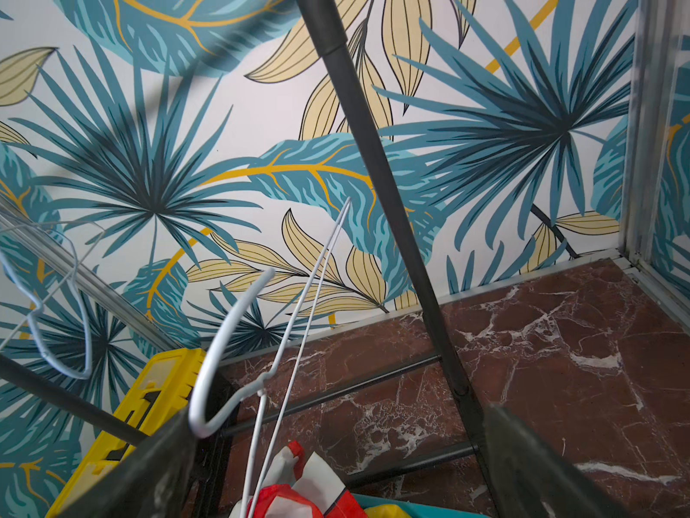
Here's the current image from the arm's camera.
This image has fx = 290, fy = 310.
<question>How much distance separates the camera from the spot at (99, 439) in m? Answer in JSON.</question>
<answer>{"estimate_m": 0.621}</answer>
<question>Under 0.3 metres from the camera, the spot at (561, 248)? Answer in JSON.</question>
<answer>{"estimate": false}</answer>
<question>how far away is the spot at (71, 300) from the camera in this shot
Answer in m. Answer in JSON.</question>
<answer>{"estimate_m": 0.715}</answer>
<question>What distance separates the spot at (509, 289) from the camera in m? Answer in JSON.</question>
<answer>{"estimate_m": 0.653}</answer>
<question>Nearer to camera: the spot at (371, 71), or the spot at (96, 206)? Answer in JSON.</question>
<answer>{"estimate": "spot at (371, 71)"}</answer>
<question>How far is the spot at (484, 83) from me, looking through this camera in m? Answer in JSON.</question>
<answer>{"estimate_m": 0.476}</answer>
